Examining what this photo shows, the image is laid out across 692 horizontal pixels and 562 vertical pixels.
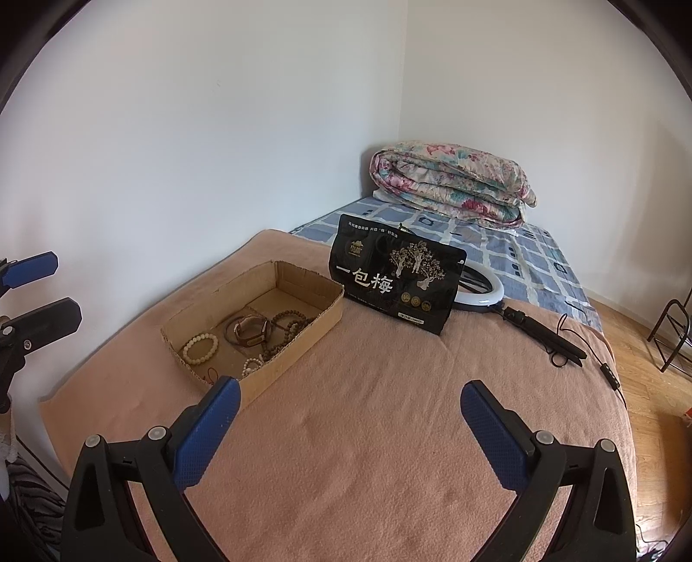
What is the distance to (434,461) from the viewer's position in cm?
25.6

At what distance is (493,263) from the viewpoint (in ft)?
2.424

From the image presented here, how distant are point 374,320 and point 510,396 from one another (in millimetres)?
263

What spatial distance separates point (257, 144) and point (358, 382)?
60.3 centimetres

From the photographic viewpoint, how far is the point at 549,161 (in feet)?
3.379

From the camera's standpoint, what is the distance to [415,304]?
43.5 cm

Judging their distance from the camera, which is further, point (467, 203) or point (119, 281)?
point (467, 203)

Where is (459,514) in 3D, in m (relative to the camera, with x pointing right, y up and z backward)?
(0.121, -0.231, -0.200)

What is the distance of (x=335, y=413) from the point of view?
31.1 centimetres

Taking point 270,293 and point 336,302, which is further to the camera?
point 270,293

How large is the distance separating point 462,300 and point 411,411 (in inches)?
10.26

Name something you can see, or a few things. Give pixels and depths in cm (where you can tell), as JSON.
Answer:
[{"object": "brown watch", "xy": [252, 332], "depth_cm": 40.8}, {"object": "pale bead bracelet", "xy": [200, 348]}, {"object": "shallow cardboard box", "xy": [299, 342], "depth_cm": 34.4}, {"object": "black snack bag", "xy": [396, 279], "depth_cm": 45.0}]

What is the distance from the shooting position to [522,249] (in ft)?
2.825

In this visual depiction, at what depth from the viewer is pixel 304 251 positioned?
0.648 meters

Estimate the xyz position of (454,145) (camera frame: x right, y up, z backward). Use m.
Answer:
(0.469, 0.679, -0.956)

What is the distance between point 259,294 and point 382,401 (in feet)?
0.986

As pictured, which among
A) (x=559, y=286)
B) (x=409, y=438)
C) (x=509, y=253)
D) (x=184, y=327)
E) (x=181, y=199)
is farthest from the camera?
(x=509, y=253)

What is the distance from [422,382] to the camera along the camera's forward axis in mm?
356
